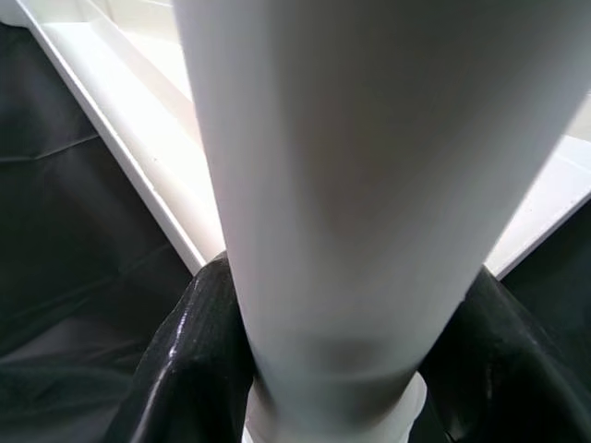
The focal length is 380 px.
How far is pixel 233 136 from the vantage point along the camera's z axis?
0.051 meters

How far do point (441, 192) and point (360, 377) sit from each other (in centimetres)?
3.3

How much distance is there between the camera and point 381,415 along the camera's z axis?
0.237 feet

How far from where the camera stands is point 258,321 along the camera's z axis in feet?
0.198

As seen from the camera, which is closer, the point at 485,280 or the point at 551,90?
the point at 551,90

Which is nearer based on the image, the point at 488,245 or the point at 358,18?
the point at 358,18

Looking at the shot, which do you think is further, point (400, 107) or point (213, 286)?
point (213, 286)

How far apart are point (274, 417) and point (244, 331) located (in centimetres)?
2.3

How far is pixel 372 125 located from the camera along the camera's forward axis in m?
0.043

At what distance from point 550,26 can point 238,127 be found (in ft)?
0.118

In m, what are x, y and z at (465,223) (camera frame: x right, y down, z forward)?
(0.024, 0.001, 0.052)

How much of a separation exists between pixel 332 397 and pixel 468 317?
26 millimetres

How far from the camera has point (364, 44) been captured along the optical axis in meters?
0.038

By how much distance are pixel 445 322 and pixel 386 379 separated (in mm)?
14

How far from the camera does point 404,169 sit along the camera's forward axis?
0.148 feet

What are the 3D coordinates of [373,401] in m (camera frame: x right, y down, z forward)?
(0.014, 0.033, 0.067)

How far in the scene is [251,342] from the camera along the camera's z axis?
6.6 cm

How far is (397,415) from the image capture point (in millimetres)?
77

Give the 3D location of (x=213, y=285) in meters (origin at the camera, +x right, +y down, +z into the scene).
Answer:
(-0.014, 0.012, 0.067)

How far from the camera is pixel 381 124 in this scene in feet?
0.139
